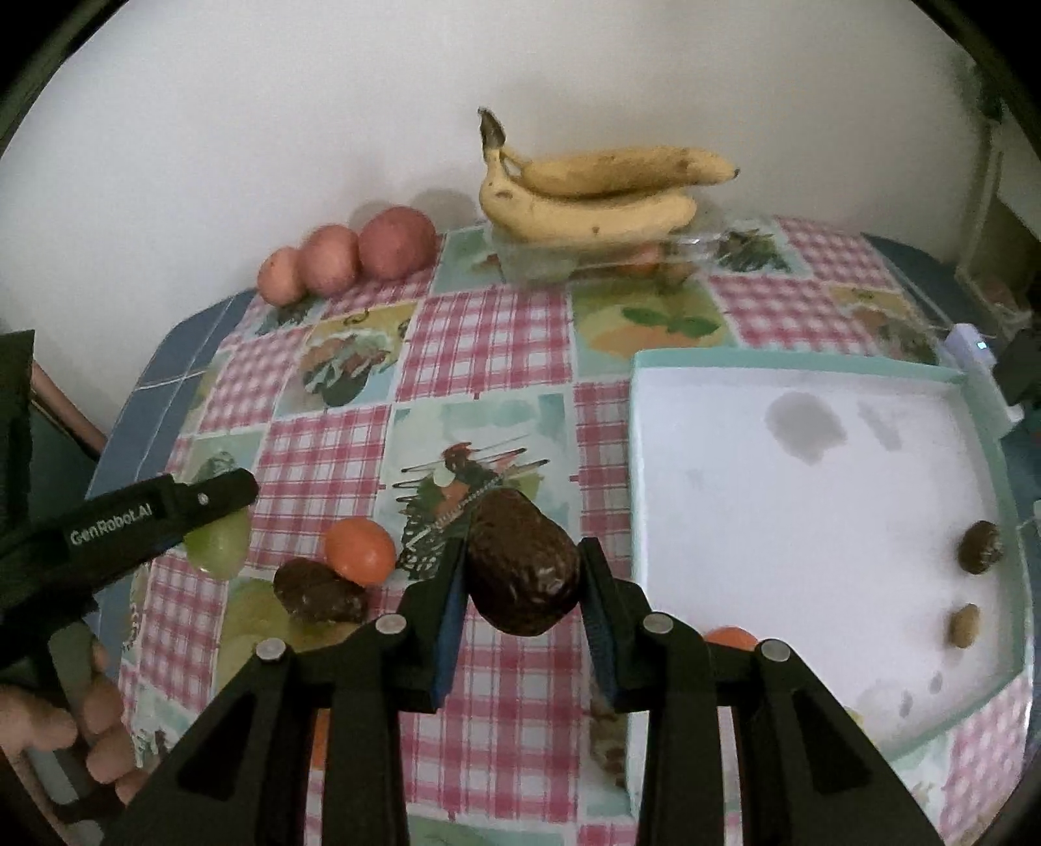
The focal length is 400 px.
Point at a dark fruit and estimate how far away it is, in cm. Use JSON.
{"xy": [522, 562], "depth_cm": 9.7}
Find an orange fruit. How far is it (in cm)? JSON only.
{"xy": [359, 547], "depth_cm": 18.5}
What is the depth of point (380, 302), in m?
0.34
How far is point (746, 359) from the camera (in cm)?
20.1
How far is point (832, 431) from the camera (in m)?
0.19
